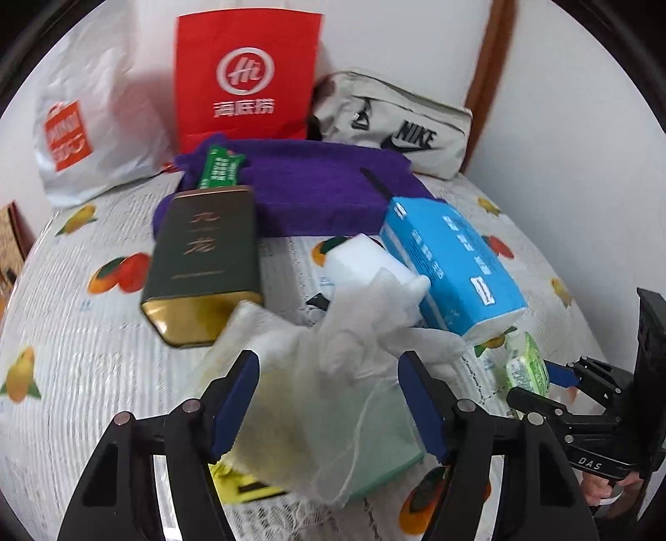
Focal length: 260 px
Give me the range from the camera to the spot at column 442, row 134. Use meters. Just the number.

0.408

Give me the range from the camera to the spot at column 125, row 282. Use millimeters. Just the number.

190

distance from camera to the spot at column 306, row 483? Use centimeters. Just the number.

9.9

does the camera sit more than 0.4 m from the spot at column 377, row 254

Nope.

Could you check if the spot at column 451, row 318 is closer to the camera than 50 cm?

Yep.

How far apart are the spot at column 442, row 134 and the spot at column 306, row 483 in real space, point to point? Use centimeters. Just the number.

56.3

